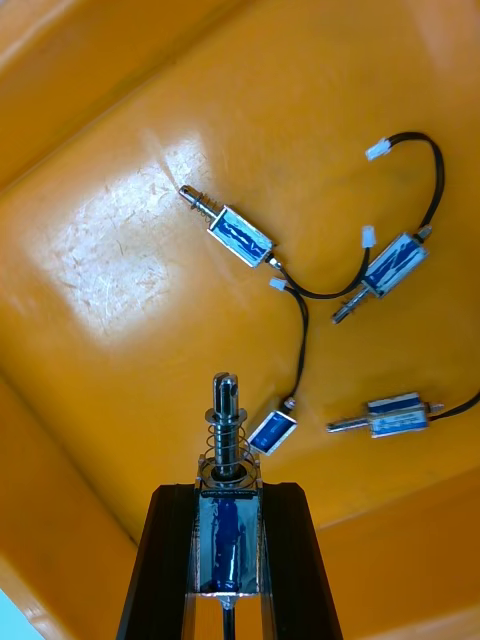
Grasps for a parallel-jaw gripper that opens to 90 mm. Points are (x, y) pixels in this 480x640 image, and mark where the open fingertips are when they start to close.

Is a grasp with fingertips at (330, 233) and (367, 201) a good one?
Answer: Yes

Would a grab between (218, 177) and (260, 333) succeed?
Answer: No

